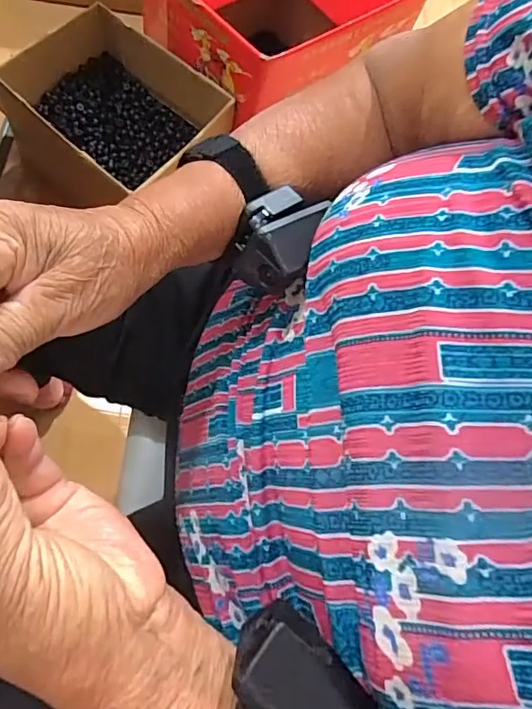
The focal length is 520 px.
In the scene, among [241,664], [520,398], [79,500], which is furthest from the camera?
[79,500]

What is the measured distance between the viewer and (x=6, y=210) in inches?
7.38

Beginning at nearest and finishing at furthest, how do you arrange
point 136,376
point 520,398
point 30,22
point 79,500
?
point 520,398 → point 79,500 → point 136,376 → point 30,22

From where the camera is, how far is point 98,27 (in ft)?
2.652

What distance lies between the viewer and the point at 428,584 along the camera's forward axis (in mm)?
206

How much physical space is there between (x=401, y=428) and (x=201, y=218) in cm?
12.9

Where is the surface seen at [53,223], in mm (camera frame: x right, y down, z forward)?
(-90, -55, 199)

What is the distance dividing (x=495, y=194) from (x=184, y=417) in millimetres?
245

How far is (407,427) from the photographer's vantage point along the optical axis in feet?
0.704

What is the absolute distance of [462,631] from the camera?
0.197m

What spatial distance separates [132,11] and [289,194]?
1.182 meters

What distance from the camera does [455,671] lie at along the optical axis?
19.9 centimetres

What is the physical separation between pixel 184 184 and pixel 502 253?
14.9 cm

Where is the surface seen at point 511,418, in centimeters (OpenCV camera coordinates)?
(7.6, 1.6, 19.7)

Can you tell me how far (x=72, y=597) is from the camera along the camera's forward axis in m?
0.197

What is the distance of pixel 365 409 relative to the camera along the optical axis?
0.225 meters

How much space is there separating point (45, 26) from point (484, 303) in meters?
1.404

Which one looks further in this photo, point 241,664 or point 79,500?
point 79,500

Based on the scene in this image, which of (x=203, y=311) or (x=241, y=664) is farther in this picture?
(x=203, y=311)

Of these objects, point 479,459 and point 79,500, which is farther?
point 79,500

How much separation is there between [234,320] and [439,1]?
1.484m

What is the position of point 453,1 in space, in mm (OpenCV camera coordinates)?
(502, -970, 1371)

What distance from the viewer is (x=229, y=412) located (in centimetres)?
31.9
